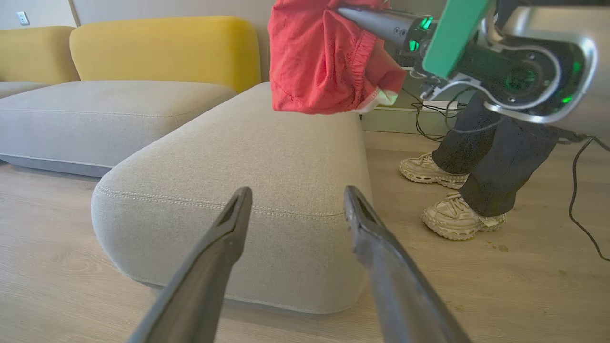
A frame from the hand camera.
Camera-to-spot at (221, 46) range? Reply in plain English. Relative to the camera, the spot at (221, 46) sits at a depth of 1.194 metres.
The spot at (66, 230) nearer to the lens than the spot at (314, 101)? No
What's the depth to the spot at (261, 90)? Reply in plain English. The camera is separated from the spot at (261, 90) by 1.007 metres.
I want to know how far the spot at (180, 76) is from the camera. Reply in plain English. From the viewpoint of this photo, the spot at (180, 76) is 1.305 metres away.
